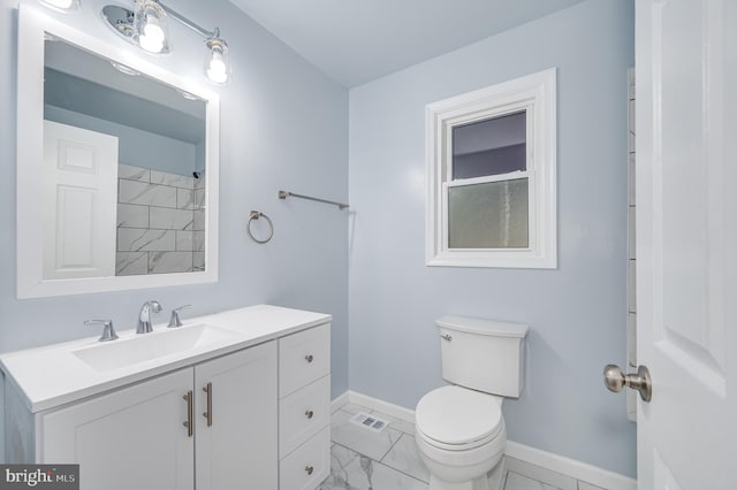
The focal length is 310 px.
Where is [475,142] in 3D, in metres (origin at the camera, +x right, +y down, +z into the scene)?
(0.70, -0.68, 2.05)

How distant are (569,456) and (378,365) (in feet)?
3.91

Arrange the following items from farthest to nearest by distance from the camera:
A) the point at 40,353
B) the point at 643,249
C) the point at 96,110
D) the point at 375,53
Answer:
the point at 375,53, the point at 96,110, the point at 40,353, the point at 643,249

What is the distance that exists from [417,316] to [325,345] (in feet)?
2.69

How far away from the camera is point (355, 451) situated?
5.94 feet

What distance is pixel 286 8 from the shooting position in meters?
1.65

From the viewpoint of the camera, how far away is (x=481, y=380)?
64.4 inches

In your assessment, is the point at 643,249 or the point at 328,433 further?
the point at 328,433

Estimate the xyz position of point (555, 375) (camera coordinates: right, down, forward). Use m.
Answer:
(1.00, 0.70, 1.66)

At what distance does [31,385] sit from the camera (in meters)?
0.76

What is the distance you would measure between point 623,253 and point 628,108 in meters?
0.69

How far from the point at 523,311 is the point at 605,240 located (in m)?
0.53

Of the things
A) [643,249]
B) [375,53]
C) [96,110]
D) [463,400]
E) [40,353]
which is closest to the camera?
[643,249]

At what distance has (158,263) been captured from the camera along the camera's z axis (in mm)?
1342

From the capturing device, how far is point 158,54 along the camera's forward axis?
131 centimetres

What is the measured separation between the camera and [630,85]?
4.72 feet

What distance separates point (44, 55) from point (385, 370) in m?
2.29

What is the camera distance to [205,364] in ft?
3.28

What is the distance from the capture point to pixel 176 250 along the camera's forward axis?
4.63 feet

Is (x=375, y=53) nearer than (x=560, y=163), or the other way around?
(x=560, y=163)

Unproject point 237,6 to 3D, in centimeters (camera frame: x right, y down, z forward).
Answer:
(-69, -126, 164)

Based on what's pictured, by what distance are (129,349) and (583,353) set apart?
2030mm

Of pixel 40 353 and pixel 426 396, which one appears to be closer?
pixel 40 353
